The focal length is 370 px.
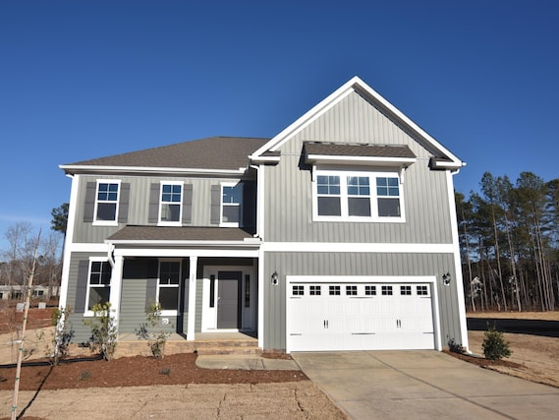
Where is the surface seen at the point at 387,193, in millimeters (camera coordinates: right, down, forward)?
(3661, -570, 12630)

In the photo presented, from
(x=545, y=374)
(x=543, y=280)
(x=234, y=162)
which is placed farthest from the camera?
(x=543, y=280)

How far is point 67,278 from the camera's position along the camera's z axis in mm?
12344

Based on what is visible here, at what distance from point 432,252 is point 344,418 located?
7772mm

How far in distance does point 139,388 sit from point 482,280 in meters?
42.3

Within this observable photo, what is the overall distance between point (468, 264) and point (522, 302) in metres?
6.93

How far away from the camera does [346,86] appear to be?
1303cm

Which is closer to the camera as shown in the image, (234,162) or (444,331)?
(444,331)

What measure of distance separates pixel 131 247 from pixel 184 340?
3.28 m

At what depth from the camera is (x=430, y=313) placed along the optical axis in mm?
12003

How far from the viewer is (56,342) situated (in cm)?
979

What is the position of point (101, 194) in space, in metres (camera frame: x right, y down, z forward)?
(-6.42, -0.57, 13.24)

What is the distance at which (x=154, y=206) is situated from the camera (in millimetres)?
13452

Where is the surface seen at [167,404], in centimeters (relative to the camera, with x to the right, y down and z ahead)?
(-203, 352, 667)

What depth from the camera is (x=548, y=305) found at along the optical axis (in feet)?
125

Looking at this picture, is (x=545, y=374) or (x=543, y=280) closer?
(x=545, y=374)

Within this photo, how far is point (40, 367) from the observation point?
364 inches

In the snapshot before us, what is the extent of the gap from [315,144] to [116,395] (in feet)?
30.0

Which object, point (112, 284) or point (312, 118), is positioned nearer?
point (112, 284)

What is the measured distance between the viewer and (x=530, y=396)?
726 centimetres

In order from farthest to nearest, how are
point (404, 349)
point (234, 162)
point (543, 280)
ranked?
point (543, 280) → point (234, 162) → point (404, 349)

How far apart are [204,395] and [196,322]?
587 cm

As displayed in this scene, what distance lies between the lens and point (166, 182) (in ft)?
44.9
